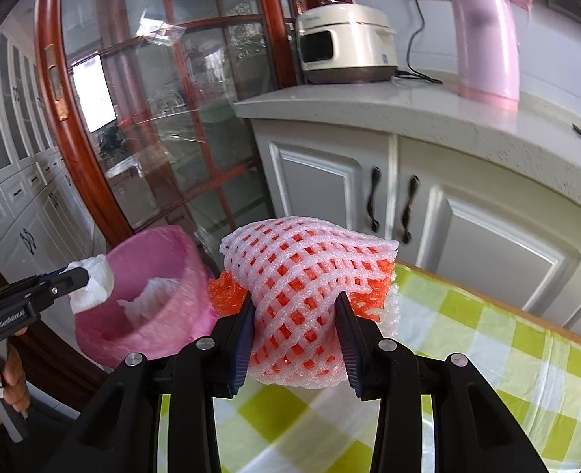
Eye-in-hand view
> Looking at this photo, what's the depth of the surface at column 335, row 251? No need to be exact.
4in
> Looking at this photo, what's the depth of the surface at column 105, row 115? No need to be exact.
17in
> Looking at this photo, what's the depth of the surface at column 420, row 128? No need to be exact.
9in
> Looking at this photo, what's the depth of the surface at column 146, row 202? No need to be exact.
24in
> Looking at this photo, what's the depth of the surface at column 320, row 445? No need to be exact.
6in
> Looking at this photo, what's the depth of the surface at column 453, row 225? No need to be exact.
12in
